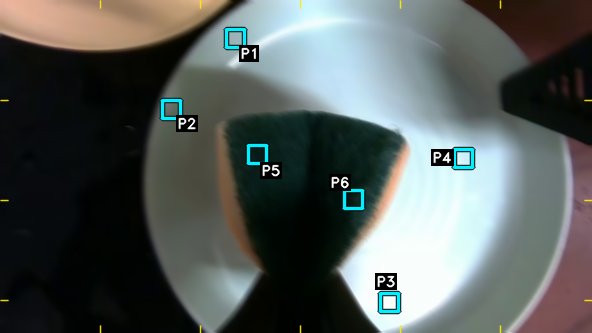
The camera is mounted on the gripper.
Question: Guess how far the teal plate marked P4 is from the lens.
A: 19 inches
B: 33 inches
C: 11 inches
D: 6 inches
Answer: D: 6 inches

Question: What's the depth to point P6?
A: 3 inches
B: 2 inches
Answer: A: 3 inches

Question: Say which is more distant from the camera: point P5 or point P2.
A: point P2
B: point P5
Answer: A: point P2

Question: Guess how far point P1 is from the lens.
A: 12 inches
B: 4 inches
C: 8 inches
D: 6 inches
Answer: D: 6 inches

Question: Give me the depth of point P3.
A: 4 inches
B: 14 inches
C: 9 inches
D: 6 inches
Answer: D: 6 inches

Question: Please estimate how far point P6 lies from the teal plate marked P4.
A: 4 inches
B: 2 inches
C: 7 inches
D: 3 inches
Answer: A: 4 inches

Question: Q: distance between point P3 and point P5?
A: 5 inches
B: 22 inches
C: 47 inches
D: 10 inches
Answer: A: 5 inches

